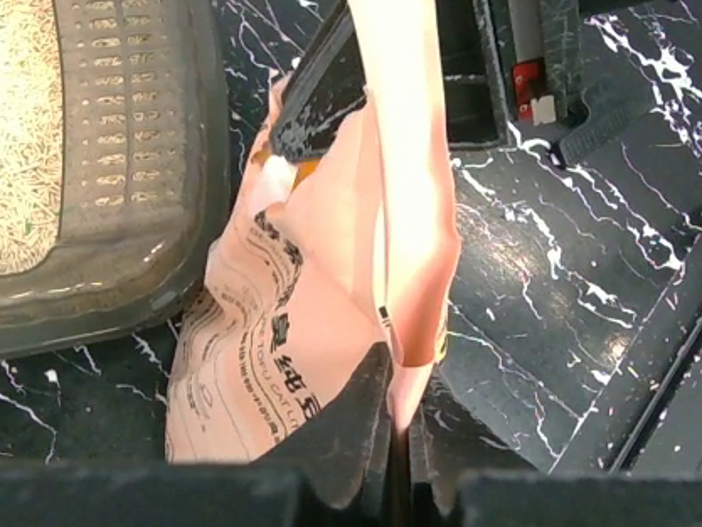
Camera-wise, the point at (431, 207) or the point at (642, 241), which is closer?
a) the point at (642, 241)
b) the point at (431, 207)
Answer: b)
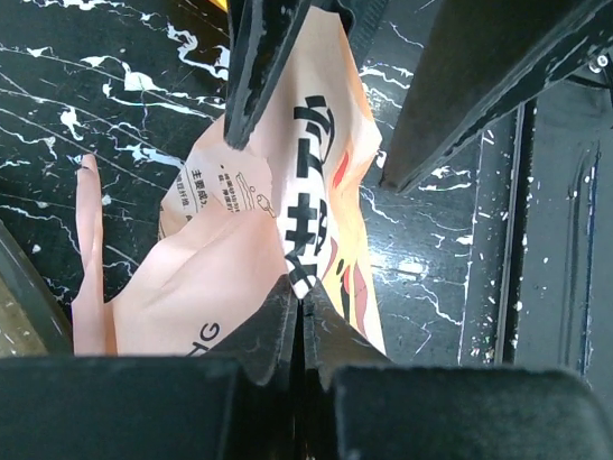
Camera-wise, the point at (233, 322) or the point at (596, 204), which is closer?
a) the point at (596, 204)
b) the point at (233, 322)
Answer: b)
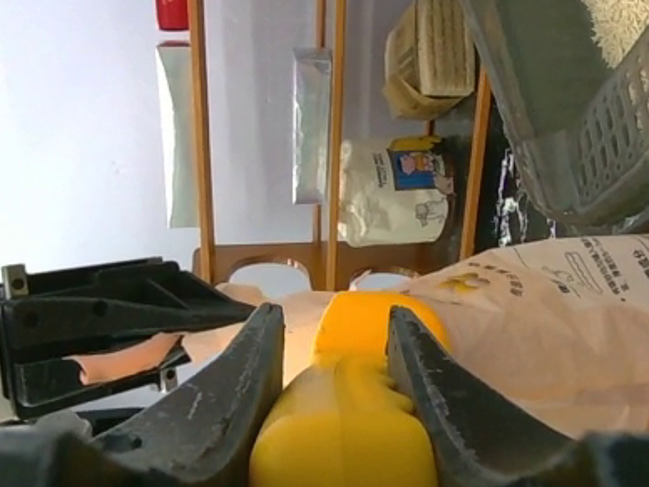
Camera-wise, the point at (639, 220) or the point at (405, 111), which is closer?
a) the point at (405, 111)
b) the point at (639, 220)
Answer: b)
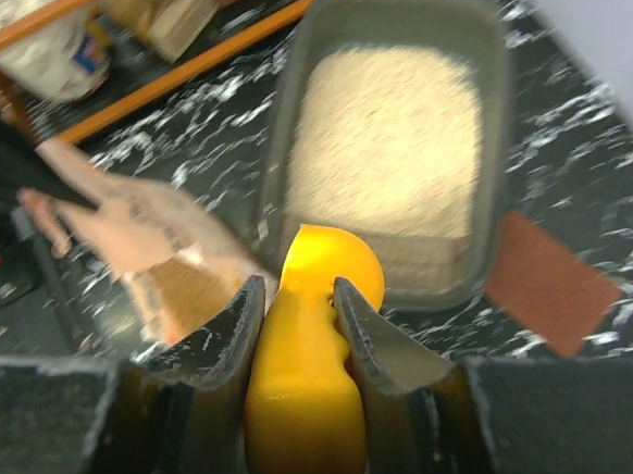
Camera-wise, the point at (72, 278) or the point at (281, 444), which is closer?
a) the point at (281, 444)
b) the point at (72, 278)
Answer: a)
